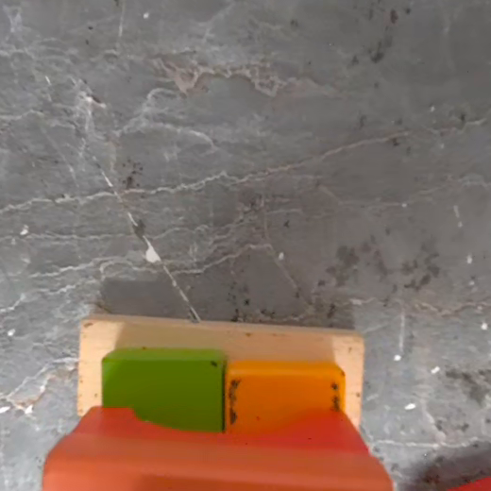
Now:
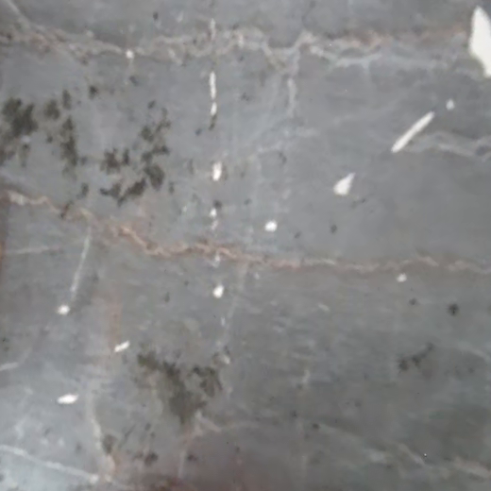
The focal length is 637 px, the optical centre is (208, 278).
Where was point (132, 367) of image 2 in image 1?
[444, 380]
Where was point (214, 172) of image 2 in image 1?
[468, 260]
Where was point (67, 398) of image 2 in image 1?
[410, 406]
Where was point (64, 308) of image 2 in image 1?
[397, 357]
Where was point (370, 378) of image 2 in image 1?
out of view
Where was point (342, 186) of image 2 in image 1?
out of view
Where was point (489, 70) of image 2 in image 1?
out of view
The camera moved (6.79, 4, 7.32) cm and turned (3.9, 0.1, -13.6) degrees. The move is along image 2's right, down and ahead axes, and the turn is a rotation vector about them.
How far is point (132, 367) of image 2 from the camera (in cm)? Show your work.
Match in image 1: (444, 380)
Lens distortion: small, but non-square pixels can throw off triangulation
Depth ≈ 10.1 cm
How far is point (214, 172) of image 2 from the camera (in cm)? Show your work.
Match in image 1: (468, 260)
Lens distortion: small, but non-square pixels can throw off triangulation
Depth ≈ 10.1 cm
